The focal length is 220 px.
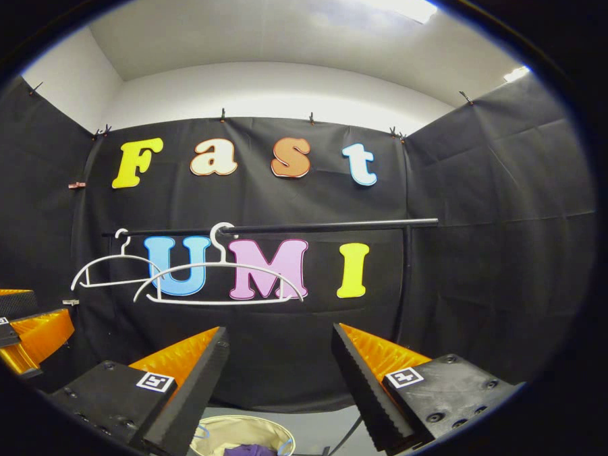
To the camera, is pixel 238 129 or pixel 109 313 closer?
pixel 109 313

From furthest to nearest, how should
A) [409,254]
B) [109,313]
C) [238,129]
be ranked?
[238,129], [109,313], [409,254]

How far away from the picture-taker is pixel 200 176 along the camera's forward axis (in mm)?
925

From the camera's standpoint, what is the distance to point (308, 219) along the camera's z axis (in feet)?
3.36

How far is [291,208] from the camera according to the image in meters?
1.01

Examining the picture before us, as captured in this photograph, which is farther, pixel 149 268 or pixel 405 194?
pixel 405 194

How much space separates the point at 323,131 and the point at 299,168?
330 mm

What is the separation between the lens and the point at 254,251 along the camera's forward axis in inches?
36.13

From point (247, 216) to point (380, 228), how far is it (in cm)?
71.1

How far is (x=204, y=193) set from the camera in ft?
3.03

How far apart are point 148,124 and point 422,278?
1.80 m

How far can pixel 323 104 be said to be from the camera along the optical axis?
127.1cm

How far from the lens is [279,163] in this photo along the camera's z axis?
1032mm

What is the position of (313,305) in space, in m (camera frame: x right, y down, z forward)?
(0.051, 0.396, 0.919)

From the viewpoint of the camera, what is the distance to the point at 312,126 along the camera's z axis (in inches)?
44.27

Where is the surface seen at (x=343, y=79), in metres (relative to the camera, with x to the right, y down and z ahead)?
(0.417, -1.506, 1.467)

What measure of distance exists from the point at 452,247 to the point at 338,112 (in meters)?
1.17

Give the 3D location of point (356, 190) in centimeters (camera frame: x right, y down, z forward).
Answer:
(28.2, -22.3, 110.2)

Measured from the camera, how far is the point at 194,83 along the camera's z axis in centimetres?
105.0

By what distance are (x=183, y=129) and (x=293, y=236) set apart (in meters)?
0.90

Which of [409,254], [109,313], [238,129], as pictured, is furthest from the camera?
[238,129]

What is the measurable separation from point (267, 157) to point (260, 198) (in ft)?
0.84

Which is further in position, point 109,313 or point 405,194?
point 405,194
